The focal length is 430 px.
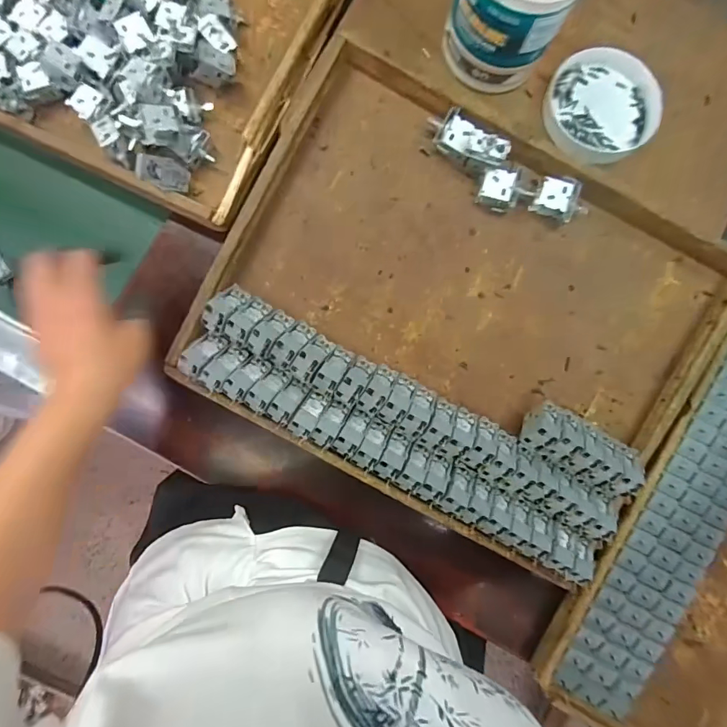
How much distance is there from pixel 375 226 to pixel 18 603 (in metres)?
0.438

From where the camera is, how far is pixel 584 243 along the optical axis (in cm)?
46.2

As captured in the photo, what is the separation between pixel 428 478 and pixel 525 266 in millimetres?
250

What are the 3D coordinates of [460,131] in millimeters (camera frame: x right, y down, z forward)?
(97, -232, 437)

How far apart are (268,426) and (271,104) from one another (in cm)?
34.9

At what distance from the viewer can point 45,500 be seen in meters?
0.309

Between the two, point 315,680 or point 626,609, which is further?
point 626,609

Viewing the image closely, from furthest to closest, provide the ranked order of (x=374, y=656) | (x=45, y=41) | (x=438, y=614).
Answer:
(x=45, y=41) → (x=438, y=614) → (x=374, y=656)

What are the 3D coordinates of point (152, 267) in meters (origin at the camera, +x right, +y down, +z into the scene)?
(-0.239, -0.107, 0.486)

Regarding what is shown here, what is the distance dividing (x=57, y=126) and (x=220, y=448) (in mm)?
416

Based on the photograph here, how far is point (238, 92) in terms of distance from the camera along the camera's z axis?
1.653ft

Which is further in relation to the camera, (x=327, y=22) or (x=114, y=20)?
(x=327, y=22)

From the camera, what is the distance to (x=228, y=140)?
0.499m

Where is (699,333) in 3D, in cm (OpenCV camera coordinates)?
(35.4, -3.1, 45.1)

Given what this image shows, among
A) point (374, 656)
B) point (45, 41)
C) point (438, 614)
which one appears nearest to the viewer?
point (374, 656)

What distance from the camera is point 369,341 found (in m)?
0.470

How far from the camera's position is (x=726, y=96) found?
20.00 inches

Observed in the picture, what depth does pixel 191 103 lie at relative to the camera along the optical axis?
475mm

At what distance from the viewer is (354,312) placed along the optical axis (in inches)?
18.29

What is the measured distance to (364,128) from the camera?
0.463 metres

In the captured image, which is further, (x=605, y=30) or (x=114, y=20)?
(x=605, y=30)

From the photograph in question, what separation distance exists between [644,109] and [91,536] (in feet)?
4.576

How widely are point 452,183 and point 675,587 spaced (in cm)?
50.0
